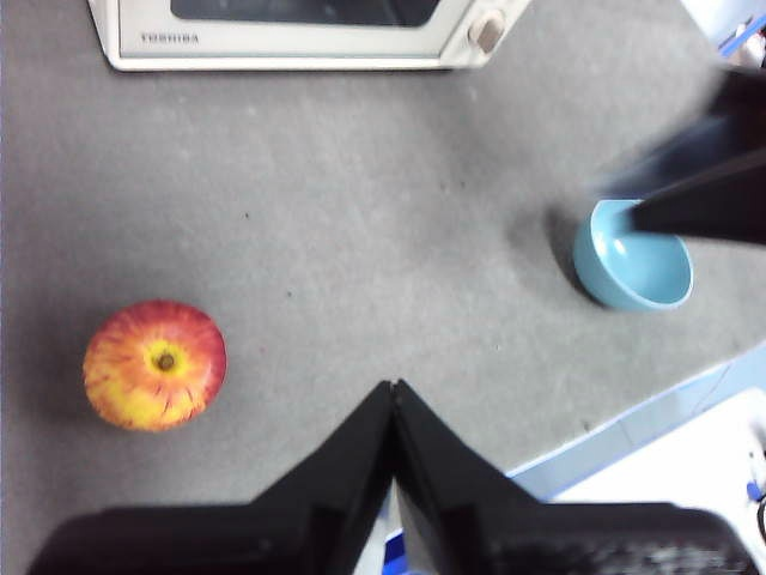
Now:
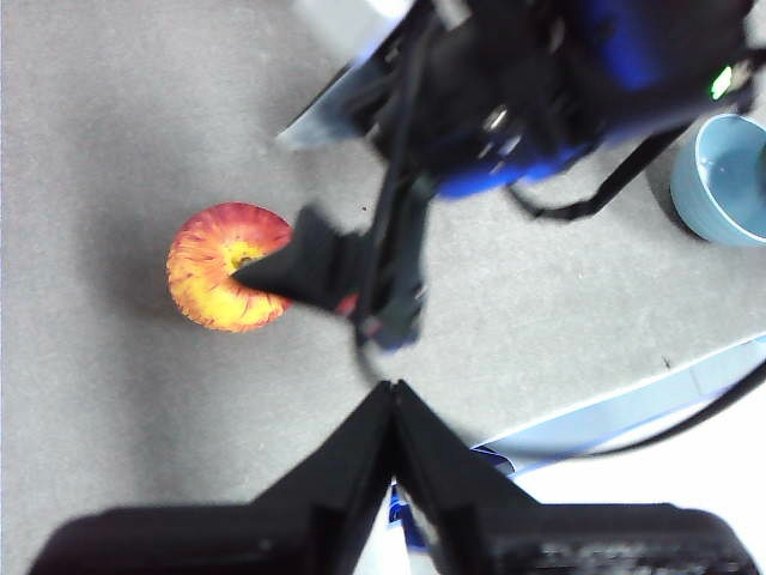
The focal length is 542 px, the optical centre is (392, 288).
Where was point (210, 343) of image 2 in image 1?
[129, 444]
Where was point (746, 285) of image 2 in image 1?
[649, 346]
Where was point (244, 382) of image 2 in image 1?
[167, 482]
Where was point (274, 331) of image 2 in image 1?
[197, 427]
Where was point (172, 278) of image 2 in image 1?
[89, 381]
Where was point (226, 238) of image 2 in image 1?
[145, 337]
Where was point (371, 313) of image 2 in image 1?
moved
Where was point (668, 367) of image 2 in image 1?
[586, 429]
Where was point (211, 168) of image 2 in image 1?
[131, 263]
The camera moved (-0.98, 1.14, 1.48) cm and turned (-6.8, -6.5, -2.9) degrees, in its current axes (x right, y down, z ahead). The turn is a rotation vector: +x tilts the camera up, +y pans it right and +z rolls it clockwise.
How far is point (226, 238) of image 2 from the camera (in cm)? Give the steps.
Same point in image 1: (145, 337)
Lens distortion: small
With the camera's turn undone = (145, 337) rotated by (6.8, 6.5, 2.9) degrees = (216, 261)
Shift in y = 261 − 238 = 23 px
Pixels from centre = 261 − 288 = -27 px
Depth = (focal length × move down − pixels from centre × move ahead) ÷ shift = (542 × 1.14 − (-27) × 1.48) ÷ 23 = (617.88 − (-39.96)) ÷ 23 = 657.84 ÷ 23 = 28.6 cm
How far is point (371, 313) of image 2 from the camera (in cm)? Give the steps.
Same point in image 1: it moved, so can't triangulate
Estimated depth ≈ 22.5 cm
